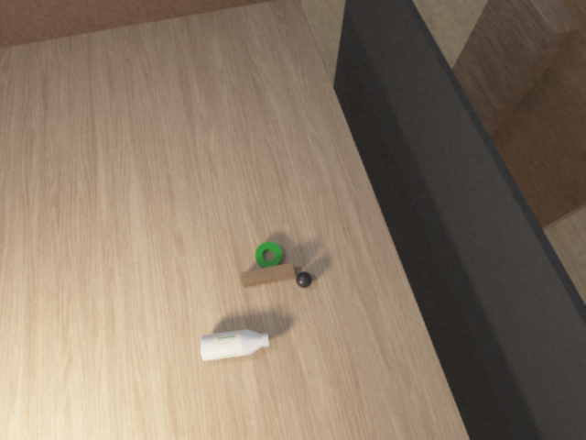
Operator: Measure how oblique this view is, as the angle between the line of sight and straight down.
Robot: 23°.
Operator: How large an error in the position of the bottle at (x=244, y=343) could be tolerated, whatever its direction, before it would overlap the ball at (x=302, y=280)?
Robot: 5.0in.
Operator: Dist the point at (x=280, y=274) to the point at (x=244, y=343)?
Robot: 6.8in.
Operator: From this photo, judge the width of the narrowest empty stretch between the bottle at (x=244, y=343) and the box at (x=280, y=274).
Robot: 4.0in.
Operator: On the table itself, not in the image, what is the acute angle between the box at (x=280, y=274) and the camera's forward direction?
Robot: 78°.
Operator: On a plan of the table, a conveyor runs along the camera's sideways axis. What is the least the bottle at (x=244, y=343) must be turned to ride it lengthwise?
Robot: 7°.
